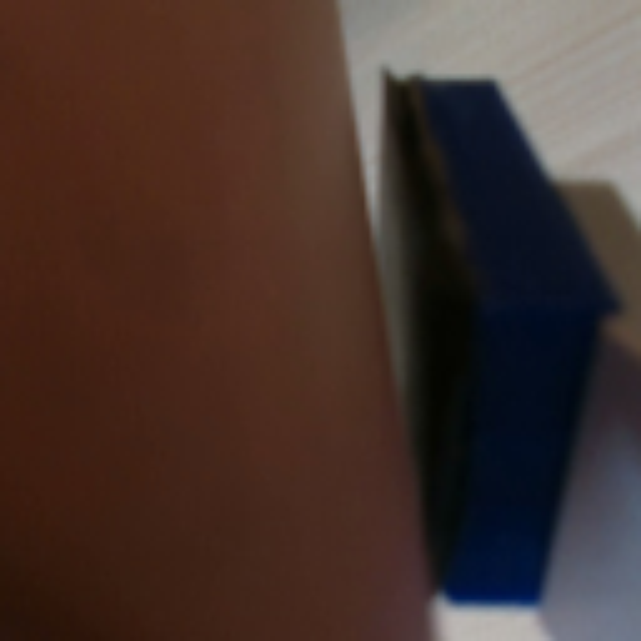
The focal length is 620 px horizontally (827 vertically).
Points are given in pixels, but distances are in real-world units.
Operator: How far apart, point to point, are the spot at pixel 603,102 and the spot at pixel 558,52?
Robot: 0.5 inches
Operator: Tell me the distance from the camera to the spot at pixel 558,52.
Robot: 4.7 inches
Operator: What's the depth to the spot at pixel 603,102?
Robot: 4.9 inches
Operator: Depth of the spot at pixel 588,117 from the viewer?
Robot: 5.0 inches
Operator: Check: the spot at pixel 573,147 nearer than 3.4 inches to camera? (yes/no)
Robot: No
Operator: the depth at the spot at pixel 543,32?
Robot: 4.6 inches
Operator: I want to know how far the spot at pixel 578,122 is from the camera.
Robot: 5.0 inches
